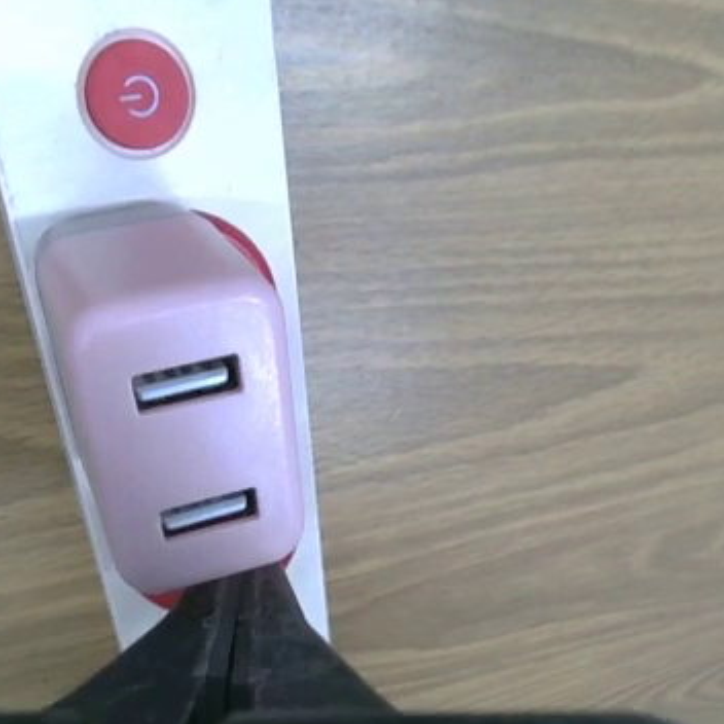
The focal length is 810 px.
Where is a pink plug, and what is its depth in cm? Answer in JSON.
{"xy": [163, 317], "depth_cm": 9.6}
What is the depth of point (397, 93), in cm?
16.2
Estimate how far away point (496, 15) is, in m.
0.162
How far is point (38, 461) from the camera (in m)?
0.172
